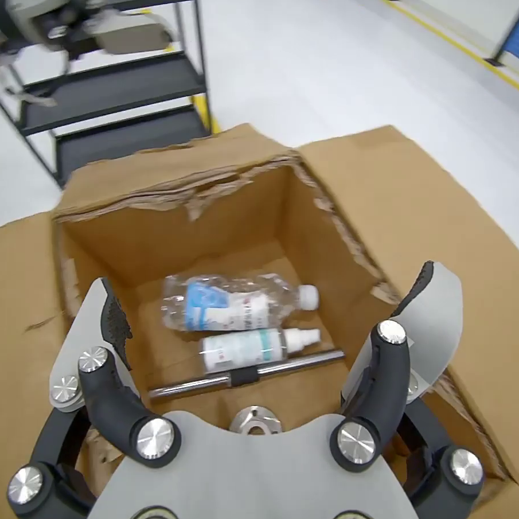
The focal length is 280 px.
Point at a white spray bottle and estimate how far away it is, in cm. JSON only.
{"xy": [253, 346], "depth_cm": 30.0}
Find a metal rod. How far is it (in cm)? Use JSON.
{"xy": [248, 374], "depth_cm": 30.0}
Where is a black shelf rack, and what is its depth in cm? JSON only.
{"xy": [115, 84], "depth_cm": 121.6}
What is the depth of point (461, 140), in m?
1.558
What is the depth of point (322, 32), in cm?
226.0
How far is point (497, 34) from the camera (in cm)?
196.6
